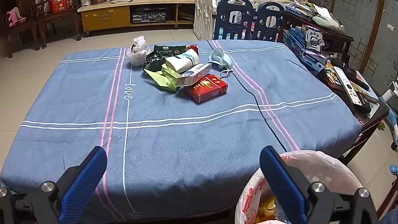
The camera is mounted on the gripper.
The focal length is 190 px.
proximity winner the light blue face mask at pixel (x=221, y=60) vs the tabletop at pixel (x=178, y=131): the tabletop
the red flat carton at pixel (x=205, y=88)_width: 5.7 centimetres
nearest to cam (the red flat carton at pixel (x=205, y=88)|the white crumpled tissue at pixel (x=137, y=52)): the red flat carton
